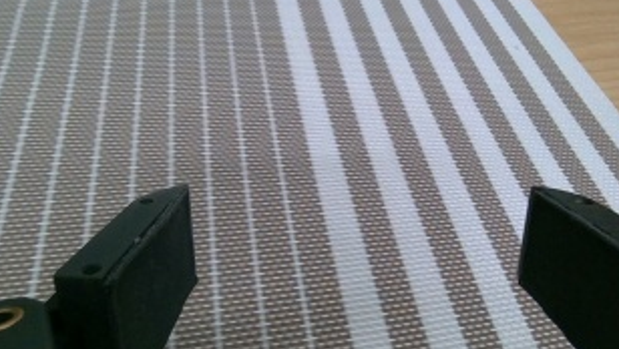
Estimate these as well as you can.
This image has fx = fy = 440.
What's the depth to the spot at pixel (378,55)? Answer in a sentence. The spot at pixel (378,55) has a depth from the camera of 8.1 in.
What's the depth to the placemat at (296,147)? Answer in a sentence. The placemat at (296,147) has a depth from the camera of 6.5 in.
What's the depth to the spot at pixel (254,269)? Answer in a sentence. The spot at pixel (254,269) has a depth from the camera of 5.3 in.
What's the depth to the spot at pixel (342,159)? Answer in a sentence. The spot at pixel (342,159) has a depth from the camera of 6.5 in.
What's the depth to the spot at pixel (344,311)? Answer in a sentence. The spot at pixel (344,311) has a depth from the camera of 5.1 in.
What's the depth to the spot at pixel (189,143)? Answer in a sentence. The spot at pixel (189,143) has a depth from the camera of 6.4 in.
